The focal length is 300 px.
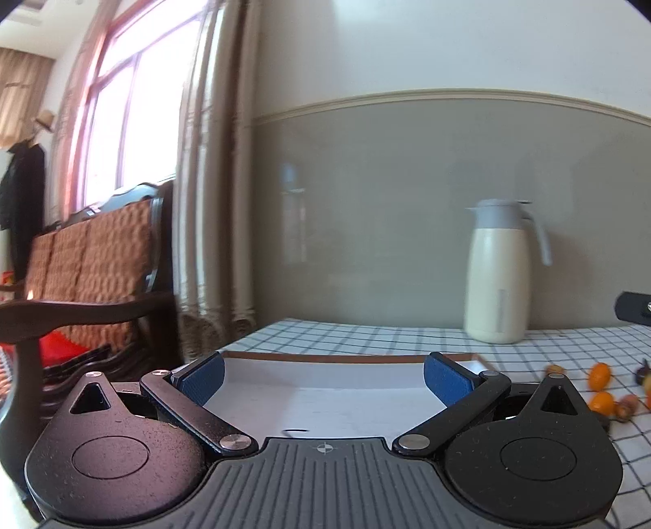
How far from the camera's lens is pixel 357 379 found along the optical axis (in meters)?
0.349

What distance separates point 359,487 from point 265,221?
75.8 cm

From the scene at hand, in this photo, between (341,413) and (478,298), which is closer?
(341,413)

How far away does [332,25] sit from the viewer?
662mm

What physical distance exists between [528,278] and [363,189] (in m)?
0.405

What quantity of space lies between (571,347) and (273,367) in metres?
0.512

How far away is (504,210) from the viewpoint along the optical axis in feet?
1.536

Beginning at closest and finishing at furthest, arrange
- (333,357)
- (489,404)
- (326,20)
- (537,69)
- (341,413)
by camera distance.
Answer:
(489,404) < (341,413) < (333,357) < (537,69) < (326,20)

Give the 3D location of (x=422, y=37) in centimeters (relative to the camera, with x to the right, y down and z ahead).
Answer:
(25.7, -64.2, 58.0)

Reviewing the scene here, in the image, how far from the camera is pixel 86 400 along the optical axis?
0.221ft

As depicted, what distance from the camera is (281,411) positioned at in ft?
0.987

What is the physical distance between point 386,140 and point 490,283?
39.6 centimetres

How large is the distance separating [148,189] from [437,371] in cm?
96.6

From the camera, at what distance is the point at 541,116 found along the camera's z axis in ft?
1.642

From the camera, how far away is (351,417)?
0.289m

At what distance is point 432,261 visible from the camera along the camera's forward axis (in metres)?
0.629

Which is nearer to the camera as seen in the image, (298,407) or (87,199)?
(298,407)

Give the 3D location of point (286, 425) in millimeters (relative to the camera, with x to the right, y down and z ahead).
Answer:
(-39, 142, 274)

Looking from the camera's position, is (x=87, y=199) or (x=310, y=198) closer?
(x=310, y=198)

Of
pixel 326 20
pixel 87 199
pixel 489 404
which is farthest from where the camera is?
pixel 87 199

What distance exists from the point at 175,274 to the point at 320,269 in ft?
1.218

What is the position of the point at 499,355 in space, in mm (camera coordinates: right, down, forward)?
(287, 123, 434)

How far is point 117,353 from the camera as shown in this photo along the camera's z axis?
0.623 metres
